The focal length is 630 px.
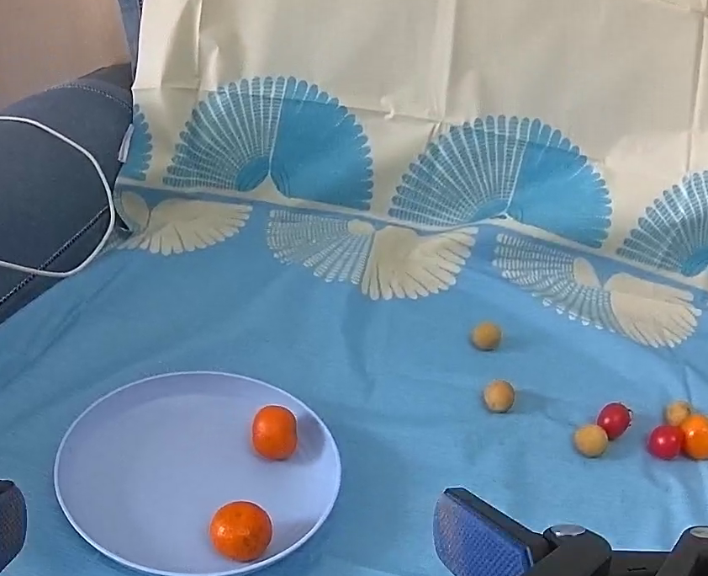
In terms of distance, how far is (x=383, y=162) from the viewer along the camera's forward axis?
76.5 cm

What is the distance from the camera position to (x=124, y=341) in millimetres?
550

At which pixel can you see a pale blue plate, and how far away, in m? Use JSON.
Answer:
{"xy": [154, 451], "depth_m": 0.436}

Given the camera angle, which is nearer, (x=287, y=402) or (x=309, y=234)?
(x=287, y=402)

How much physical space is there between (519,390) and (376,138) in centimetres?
36.1

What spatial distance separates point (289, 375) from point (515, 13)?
0.501m

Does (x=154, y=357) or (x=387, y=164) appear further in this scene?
(x=387, y=164)

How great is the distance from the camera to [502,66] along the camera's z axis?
71.5 centimetres

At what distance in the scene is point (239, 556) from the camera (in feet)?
1.168

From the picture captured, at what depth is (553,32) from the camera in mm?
693

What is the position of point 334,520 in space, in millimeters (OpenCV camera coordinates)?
(-10, 156, 408)

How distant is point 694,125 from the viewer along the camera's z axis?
69.4cm

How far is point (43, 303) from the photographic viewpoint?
0.571 meters

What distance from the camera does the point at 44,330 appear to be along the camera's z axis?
1.786 ft

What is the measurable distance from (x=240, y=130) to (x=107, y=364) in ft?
1.220

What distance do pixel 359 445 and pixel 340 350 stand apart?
0.120 meters

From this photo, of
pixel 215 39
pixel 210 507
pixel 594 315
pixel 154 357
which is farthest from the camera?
pixel 215 39

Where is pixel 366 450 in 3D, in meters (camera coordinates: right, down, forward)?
(0.011, 0.124, 0.474)
